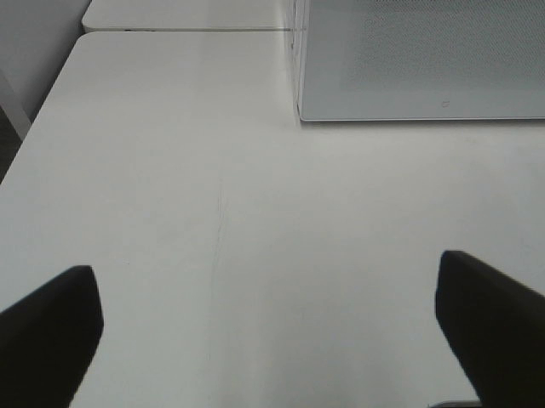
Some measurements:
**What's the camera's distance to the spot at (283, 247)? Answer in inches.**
16.7

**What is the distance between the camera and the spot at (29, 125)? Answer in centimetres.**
59.2

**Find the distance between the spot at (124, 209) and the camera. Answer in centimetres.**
45.8

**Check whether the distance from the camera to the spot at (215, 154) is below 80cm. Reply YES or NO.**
YES

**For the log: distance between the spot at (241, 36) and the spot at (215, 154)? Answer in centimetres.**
27.6

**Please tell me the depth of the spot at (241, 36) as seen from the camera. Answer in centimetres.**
69.4

